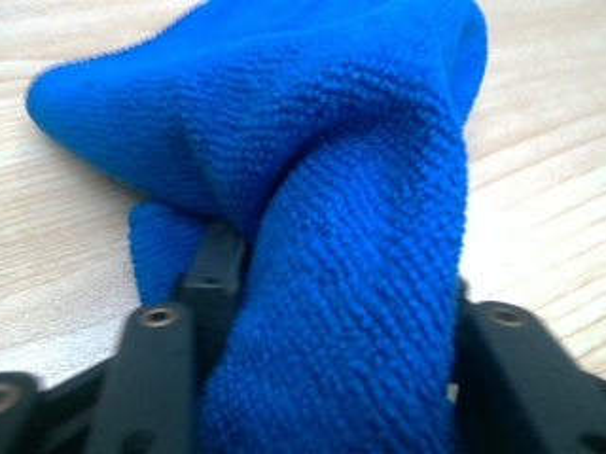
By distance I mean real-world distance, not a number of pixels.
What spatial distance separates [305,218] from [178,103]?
4.0cm

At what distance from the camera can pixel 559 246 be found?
5.59 inches

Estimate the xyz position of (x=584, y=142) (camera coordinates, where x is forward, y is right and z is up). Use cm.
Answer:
(16.9, 10.8, 3.3)

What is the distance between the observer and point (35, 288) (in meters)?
0.11

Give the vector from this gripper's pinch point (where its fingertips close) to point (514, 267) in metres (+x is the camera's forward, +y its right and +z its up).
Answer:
(0.021, 0.067, -0.005)

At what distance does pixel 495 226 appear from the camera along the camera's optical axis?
0.14 m

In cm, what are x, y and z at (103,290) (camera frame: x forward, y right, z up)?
(10.9, -5.6, -1.8)

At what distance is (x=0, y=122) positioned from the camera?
0.13 metres

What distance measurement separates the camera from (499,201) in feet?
0.48

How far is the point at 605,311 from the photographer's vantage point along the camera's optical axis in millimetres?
133

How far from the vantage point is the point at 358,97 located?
7.2 centimetres

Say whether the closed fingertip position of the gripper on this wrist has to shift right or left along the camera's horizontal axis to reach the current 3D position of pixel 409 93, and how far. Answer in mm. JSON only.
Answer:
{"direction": "right", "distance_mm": 18}

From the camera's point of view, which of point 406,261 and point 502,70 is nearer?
point 406,261

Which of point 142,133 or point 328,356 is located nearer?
point 328,356

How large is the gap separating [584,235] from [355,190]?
0.372 feet

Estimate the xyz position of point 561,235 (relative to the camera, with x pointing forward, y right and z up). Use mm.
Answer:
(145, 86, -3)

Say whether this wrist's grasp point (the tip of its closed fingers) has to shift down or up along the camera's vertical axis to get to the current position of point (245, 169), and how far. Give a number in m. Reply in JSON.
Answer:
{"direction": "up", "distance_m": 0.019}

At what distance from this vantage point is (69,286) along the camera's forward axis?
108 millimetres

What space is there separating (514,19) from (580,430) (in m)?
0.21

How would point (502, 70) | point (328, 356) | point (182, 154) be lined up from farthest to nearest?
point (502, 70) → point (182, 154) → point (328, 356)

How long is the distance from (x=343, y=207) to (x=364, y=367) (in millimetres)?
26

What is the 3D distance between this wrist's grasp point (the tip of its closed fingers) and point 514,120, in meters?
0.11

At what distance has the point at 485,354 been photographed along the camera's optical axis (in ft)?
0.22

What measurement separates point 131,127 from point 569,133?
164 millimetres

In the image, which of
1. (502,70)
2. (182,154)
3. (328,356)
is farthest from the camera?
(502,70)

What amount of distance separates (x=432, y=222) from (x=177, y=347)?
44mm

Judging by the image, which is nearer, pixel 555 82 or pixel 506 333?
pixel 506 333
